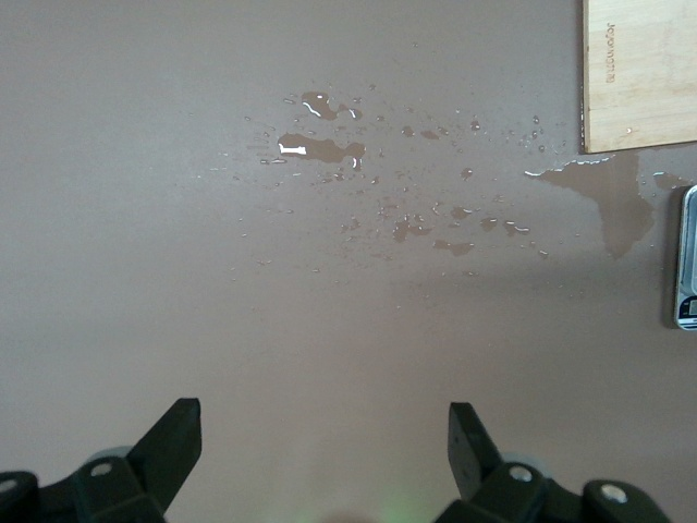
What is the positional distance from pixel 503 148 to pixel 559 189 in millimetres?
96

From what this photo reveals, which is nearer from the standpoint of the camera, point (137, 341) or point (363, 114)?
point (363, 114)

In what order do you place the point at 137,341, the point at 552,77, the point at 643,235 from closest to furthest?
the point at 552,77 < the point at 643,235 < the point at 137,341

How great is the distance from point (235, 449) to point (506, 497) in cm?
65.6

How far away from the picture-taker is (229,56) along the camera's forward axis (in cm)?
55.0

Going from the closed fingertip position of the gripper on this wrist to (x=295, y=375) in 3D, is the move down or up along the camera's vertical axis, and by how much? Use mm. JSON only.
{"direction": "down", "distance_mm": 103}

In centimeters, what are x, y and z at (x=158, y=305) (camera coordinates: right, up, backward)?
(-28.6, -5.8, -62.1)

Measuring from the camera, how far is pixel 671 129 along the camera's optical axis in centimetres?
54.2

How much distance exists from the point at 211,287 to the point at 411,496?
45.7 centimetres

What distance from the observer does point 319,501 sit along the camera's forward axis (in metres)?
0.682

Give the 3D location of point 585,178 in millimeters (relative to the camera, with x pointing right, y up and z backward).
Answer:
(318, 120, -571)

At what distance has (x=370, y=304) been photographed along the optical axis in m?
0.614

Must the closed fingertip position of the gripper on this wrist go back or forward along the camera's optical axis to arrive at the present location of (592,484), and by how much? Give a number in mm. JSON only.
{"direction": "back", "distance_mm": 61}

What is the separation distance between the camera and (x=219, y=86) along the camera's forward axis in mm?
558

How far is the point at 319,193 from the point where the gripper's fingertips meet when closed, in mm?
451

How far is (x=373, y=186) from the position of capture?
580 millimetres

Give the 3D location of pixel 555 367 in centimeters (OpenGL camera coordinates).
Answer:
(30.5, -15.2, -62.8)

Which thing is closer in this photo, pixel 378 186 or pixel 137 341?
pixel 378 186

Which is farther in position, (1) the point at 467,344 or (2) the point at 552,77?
(1) the point at 467,344

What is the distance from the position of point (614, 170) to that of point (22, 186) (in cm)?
82.1

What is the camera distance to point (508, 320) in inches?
24.21

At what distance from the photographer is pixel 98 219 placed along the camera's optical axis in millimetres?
596

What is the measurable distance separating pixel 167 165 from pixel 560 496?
599 millimetres

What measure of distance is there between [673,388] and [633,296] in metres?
0.162

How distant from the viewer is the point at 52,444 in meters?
0.670

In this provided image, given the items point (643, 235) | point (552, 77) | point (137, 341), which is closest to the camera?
point (552, 77)

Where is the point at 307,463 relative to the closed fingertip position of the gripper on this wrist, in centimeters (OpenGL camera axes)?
(-6.0, -25.1, -50.4)
